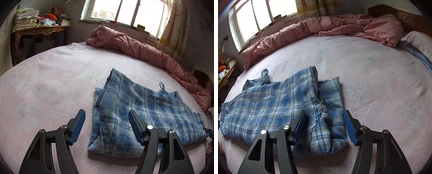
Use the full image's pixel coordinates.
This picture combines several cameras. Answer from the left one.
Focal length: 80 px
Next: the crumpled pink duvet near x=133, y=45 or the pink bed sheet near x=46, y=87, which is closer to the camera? pink bed sheet
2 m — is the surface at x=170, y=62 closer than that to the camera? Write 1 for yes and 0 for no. 1
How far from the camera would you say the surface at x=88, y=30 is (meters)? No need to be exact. 0.97
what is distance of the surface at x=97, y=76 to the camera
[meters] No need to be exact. 0.29
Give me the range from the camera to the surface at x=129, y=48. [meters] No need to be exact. 0.74
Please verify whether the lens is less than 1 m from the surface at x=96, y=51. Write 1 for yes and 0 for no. 1
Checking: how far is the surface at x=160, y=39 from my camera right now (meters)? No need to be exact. 0.81
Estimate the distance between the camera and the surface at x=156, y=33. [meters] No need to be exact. 0.94
